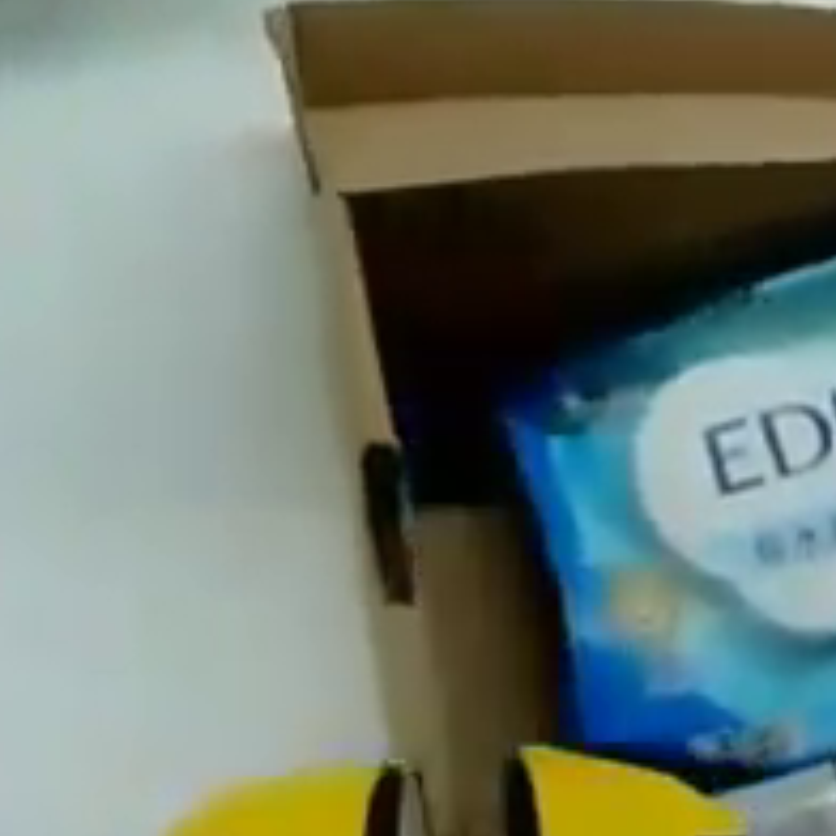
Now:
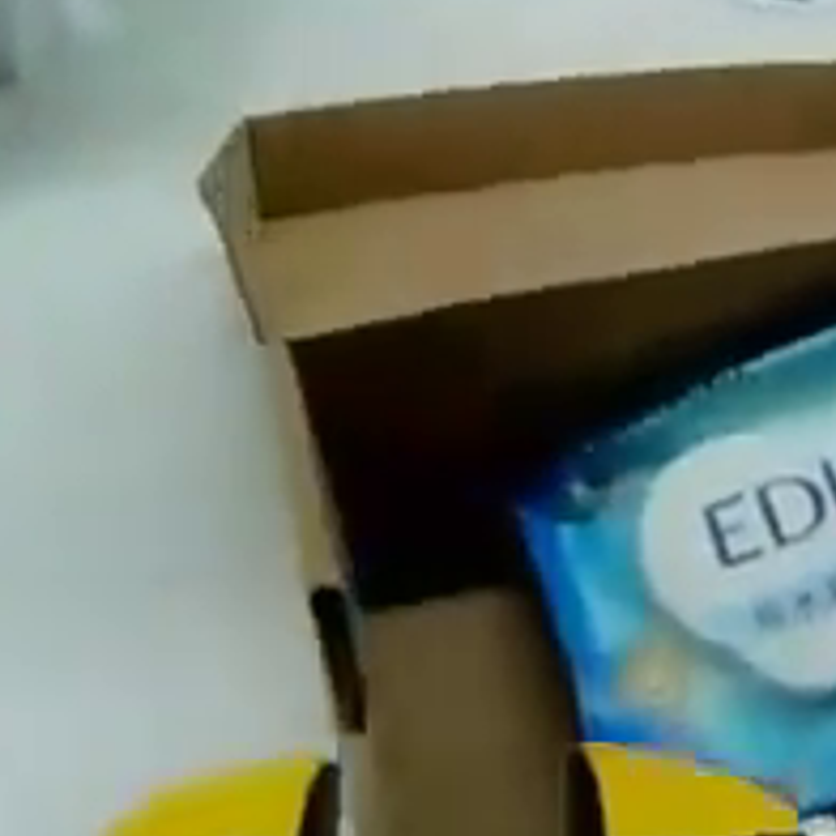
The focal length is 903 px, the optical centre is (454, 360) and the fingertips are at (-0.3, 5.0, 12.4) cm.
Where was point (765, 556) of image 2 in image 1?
[767, 485]
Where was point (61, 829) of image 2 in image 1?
[82, 739]
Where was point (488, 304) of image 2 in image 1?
[559, 177]
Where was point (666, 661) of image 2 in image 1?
[656, 591]
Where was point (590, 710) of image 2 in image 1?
[578, 633]
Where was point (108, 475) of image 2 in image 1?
[129, 353]
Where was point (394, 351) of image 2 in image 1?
[442, 225]
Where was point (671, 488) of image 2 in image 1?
[670, 407]
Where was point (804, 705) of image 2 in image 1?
[799, 649]
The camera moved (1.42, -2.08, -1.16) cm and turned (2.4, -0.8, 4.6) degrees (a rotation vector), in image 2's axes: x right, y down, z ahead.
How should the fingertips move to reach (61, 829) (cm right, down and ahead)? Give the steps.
Match in image 1: (82, 739)
Lens distortion: too large to triangulate
Depth ≈ 20.2 cm
Right of the camera ≈ -10.6 cm
Down from the camera ≈ 12.6 cm
Offset = (right, down, depth) - fingertips = (-10.6, 12.6, 20.2) - (-0.3, 5.0, 12.4) = (-10.3, 7.6, 7.8) cm
Between the fingers? no
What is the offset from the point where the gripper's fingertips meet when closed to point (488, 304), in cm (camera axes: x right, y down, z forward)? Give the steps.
Match in image 1: (559, 177)
Lens distortion: small
Without the rotation = (559, 177) rotated by (-2.4, 0.8, -4.6) degrees = (558, 208)
Disparity in y = 208 - 304 = -96 px
Pixels from centre = 208 - 360 = -152 px
Depth = (focal length * move down - pixels from centre * move ahead) / disparity = (903 * (-2.08) - (-152) * (-1.16)) / (-96) = (-1878.24 - 176.32) / (-96) = -2054.56 / (-96) = 21.4 cm
Right of the camera = (x - centre x) * depth / focal length = (488 - 454) * 21.4 / 903 = 0.8 cm
Down from the camera = (y - centre y) * depth / focal length = (304 - 360) * 21.4 / 903 = -1.3 cm
Offset = (right, down, depth) - fingertips = (0.8, -1.3, 21.4) - (-0.3, 5.0, 12.4) = (1.1, -6.3, 9.0) cm
Between the fingers? no
